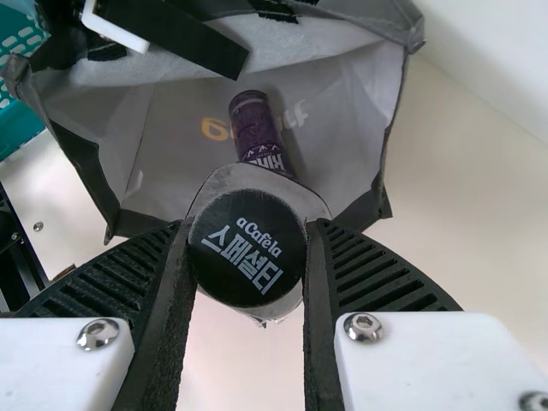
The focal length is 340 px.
* **lens-to-pixel [57, 60] distance:** 21.6 cm
* **closer: pixel [162, 197] or pixel [276, 274]:** pixel [276, 274]
* **pixel [276, 274] to pixel [57, 60] straight line:** 21.3 cm
* **depth of pixel [204, 306]:** 40.6 cm
